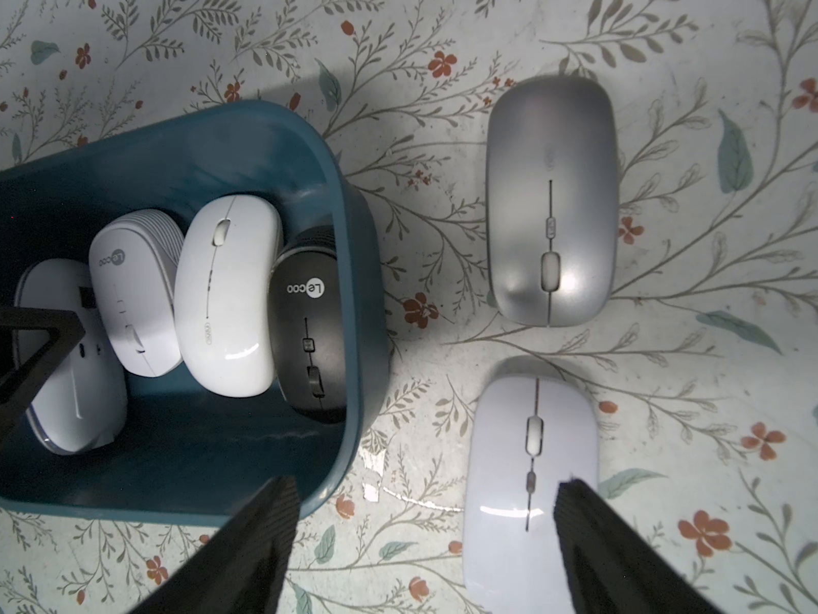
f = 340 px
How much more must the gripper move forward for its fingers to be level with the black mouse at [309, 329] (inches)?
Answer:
3.3 inches
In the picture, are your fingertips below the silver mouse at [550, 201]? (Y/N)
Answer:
Y
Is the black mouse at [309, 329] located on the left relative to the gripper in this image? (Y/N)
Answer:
Y
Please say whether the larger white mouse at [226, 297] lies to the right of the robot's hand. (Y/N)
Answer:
N
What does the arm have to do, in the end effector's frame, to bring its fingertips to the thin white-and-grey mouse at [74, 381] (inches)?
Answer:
8.0 inches left, then 1.5 inches down, then 3.6 inches forward
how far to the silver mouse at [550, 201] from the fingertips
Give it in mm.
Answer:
119 millimetres
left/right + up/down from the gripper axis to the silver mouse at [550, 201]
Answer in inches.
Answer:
2.0 inches right, then 2.2 inches up
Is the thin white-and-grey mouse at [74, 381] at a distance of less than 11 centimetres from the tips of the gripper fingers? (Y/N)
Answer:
N
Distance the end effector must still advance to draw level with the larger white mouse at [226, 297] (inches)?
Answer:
3.8 inches
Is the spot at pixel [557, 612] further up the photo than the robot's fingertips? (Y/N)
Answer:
N
